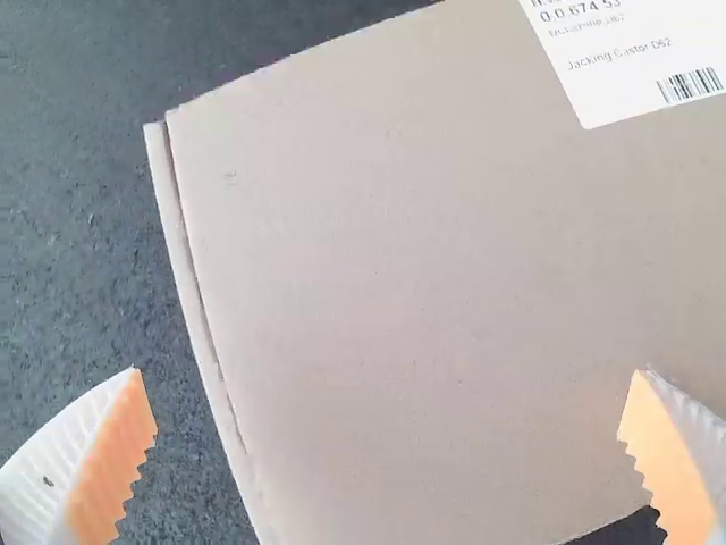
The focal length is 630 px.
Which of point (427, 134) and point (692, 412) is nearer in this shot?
point (692, 412)

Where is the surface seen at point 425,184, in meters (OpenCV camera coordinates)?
(0.007, -0.021, 0.132)

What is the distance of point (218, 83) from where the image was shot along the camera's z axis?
0.25m

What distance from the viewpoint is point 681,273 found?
12.3 centimetres

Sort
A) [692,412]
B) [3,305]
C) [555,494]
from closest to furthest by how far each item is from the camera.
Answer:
[692,412]
[555,494]
[3,305]

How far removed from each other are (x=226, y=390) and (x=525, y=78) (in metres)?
0.10

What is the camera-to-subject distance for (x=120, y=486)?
4.16 inches

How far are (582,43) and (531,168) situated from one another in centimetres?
3.5

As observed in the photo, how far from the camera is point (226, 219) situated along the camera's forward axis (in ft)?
0.45

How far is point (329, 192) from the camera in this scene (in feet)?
0.44

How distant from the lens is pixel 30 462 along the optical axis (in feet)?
0.29

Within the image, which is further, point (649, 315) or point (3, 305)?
point (3, 305)

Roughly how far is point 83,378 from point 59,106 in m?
0.14

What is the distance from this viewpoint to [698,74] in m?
0.13

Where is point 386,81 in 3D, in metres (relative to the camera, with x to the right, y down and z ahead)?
(-0.001, -0.046, 0.137)

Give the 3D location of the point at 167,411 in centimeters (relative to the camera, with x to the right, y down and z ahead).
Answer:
(-8.7, 5.0, 22.6)

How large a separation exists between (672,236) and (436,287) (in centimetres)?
5.3

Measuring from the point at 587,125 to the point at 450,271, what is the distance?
0.04 meters

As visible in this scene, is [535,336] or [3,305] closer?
[535,336]

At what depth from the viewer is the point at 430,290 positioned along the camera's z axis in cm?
12.9

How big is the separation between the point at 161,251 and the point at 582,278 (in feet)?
0.57

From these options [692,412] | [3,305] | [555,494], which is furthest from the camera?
[3,305]

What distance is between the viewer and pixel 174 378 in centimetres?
22.7
